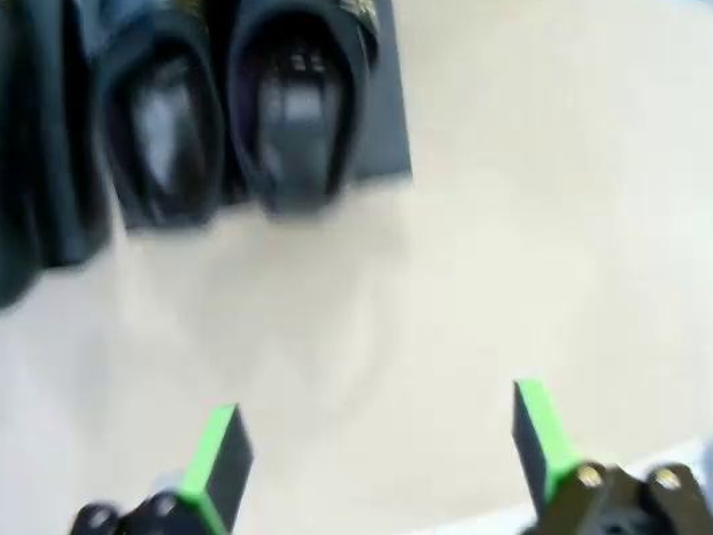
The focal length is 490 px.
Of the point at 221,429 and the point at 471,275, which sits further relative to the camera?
the point at 471,275

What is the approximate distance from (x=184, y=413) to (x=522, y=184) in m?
0.373

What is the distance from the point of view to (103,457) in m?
0.400

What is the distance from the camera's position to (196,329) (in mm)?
400

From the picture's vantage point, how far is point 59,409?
0.387 meters

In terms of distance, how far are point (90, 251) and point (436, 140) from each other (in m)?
0.299

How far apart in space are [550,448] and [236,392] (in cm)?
34.8

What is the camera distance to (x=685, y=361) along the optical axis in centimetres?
49.8

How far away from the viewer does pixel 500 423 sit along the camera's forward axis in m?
0.460

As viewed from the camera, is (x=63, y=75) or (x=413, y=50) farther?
(x=413, y=50)

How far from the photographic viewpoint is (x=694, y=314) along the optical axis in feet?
1.610

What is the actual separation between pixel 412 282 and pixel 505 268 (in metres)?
0.092

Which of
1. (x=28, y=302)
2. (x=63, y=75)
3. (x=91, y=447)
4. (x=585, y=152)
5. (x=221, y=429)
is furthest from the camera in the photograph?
(x=585, y=152)

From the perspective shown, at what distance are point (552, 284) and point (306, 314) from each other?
238 millimetres

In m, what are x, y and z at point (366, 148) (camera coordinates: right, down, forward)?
(0.007, -0.084, 0.338)

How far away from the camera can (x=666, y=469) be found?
85 millimetres

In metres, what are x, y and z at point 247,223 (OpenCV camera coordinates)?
(-0.090, -0.036, 0.396)

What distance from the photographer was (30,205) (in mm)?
269

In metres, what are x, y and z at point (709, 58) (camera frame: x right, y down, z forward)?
(0.439, -0.263, 0.454)

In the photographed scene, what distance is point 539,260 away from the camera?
44.4cm

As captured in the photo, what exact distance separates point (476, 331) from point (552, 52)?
283 mm

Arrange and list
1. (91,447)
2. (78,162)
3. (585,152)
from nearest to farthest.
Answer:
(78,162) < (91,447) < (585,152)

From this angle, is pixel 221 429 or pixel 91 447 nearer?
pixel 221 429
